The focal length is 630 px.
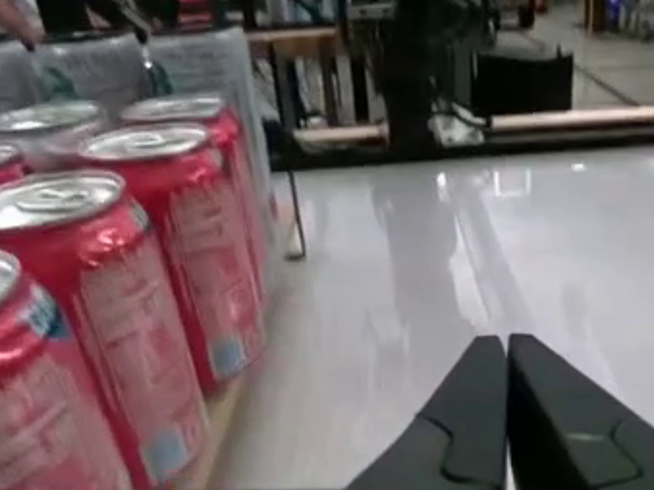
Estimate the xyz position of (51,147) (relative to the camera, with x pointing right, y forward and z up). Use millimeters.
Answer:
(-128, 327, 46)

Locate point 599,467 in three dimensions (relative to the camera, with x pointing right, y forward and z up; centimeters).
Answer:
(2.7, 5.9, -2.3)

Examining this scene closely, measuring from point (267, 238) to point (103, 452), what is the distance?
212 millimetres

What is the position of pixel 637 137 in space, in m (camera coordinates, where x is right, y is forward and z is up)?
(0.387, 0.740, 0.136)

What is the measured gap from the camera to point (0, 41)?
42.0 cm

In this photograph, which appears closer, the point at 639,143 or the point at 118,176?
the point at 118,176

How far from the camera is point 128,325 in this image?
23.0 cm

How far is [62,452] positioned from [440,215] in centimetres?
44.9

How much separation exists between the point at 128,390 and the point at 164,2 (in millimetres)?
2256

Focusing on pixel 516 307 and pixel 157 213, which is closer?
pixel 157 213

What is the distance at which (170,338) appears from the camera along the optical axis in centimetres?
24.9

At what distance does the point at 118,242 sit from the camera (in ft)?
0.74

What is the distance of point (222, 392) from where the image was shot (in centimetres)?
31.9

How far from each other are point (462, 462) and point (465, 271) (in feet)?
1.40

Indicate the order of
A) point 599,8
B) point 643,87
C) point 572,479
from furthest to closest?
point 599,8
point 643,87
point 572,479

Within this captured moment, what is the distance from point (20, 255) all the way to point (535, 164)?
1.912 ft

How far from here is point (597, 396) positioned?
75mm

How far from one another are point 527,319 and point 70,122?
29.1 centimetres

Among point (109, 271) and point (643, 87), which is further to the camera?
point (643, 87)

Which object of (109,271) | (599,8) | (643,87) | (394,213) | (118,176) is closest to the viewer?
(109,271)

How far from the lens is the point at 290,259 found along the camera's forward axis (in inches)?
21.07

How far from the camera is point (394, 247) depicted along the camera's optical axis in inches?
21.03

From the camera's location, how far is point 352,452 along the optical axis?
322 mm
